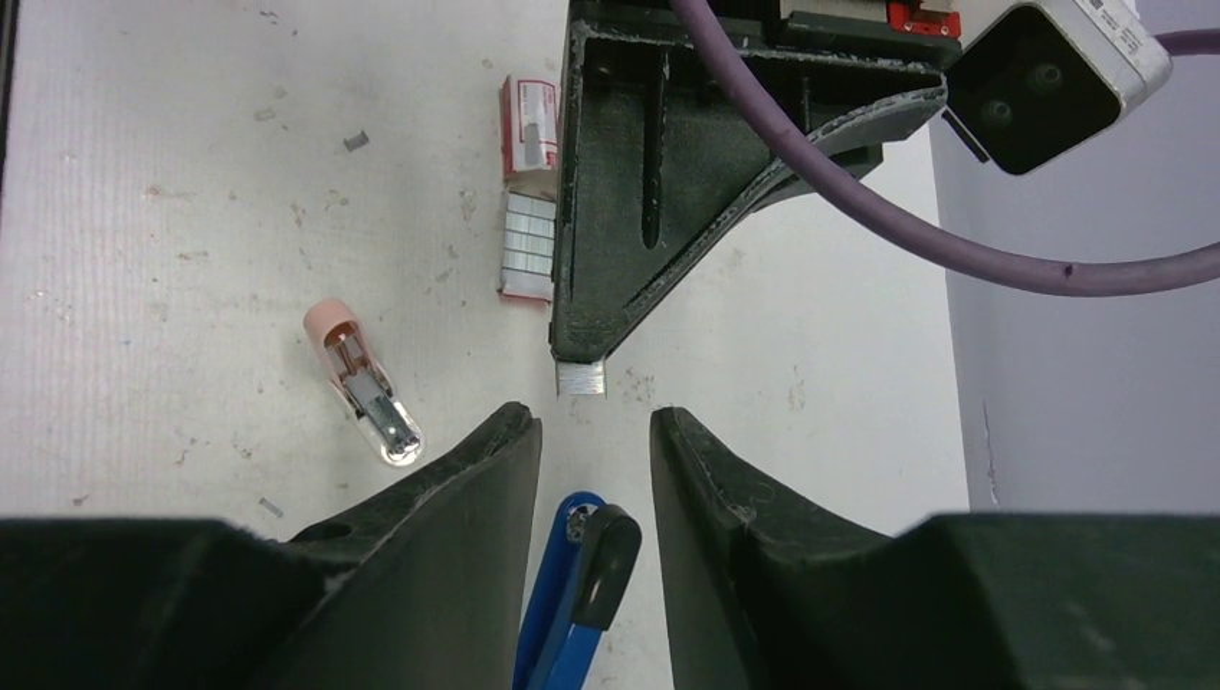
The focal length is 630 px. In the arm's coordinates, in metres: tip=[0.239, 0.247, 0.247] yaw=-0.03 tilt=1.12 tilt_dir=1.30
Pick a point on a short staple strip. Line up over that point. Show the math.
Short staple strip: pixel (580, 378)
Spot straight below the gripper: (414, 444)
Error right in the picture ~ 0.001 m
Error up in the picture ~ 0.011 m
Picture right, in the arm's axes = (cos(yaw), sin(yaw)) = (cos(-0.03), sin(-0.03)) = (1.000, -0.030)
Picture up, in the arm's axes = (-sin(yaw), cos(yaw)) = (0.030, 1.000)
Move = error right * picture right + error up * picture up = 0.001 * (1.000, -0.030) + 0.011 * (0.030, 1.000) = (0.001, 0.011) m
Goal = tip + move = (0.239, 0.247) + (0.001, 0.011) = (0.240, 0.258) m
Distance to move = sqrt(0.001**2 + 0.011**2) = 0.011 m
Lined up before moving (within 0.02 m)? 0.011 < 0.02, so yes
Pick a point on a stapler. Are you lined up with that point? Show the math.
Stapler: pixel (558, 604)
Spot straight below the gripper: (414, 444)
Error right in the picture ~ 0.089 m
Error up in the picture ~ -0.094 m
Picture right, in the arm's axes = (cos(yaw), sin(yaw)) = (cos(-0.03), sin(-0.03)) = (1.000, -0.030)
Picture up, in the arm's axes = (-sin(yaw), cos(yaw)) = (0.030, 1.000)
Move = error right * picture right + error up * picture up = 0.089 * (1.000, -0.030) + (-0.094) * (0.030, 1.000) = (0.086, -0.097) m
Goal = tip + move = (0.239, 0.247) + (0.086, -0.097) = (0.325, 0.150) m
Distance to move = sqrt(0.086**2 + (-0.097)**2) = 0.130 m
Lined up (within 0.02 m)? 0.130 >= 0.02, so no
